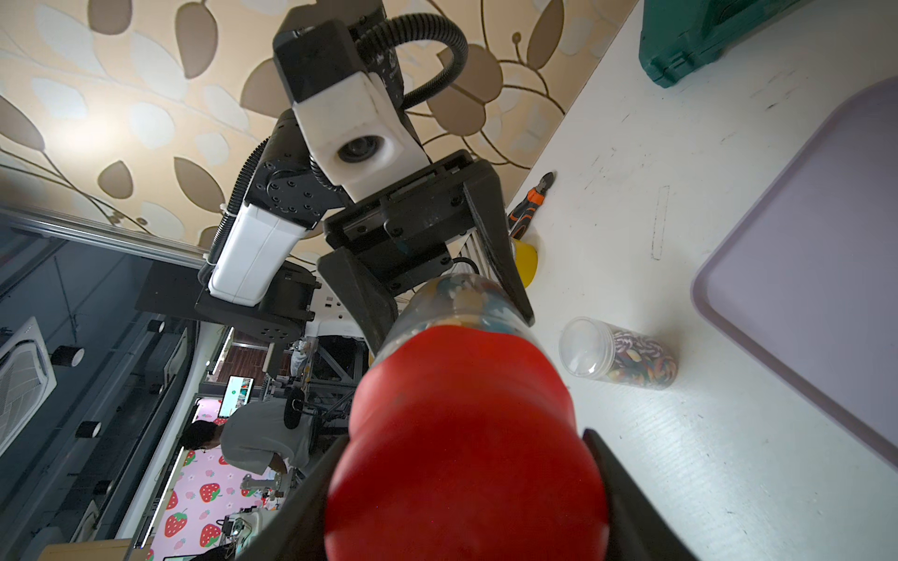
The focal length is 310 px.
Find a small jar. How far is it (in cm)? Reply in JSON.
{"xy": [603, 351], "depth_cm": 27.8}
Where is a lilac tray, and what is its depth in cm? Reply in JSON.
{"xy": [796, 285], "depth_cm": 26.2}
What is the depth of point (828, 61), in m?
0.28
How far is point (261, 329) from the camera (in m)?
0.41
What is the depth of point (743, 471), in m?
0.27
